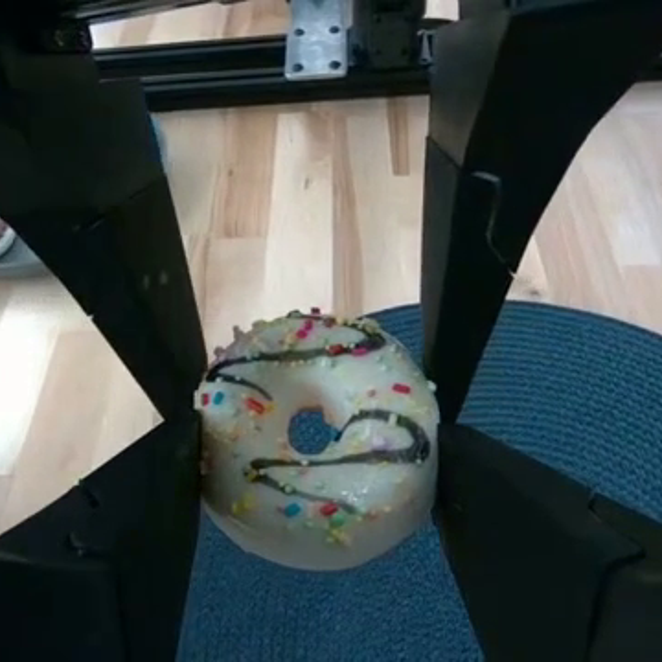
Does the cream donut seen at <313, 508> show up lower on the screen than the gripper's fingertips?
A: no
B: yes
B
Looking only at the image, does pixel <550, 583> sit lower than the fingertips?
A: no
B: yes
B
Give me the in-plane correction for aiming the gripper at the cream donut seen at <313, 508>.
3 millimetres to the left, 1 millimetre down
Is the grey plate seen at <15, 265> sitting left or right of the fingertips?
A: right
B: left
B
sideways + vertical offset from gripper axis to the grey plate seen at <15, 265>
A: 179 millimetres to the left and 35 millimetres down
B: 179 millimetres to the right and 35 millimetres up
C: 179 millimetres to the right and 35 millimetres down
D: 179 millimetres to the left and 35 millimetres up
A
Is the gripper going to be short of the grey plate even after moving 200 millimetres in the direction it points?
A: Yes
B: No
A
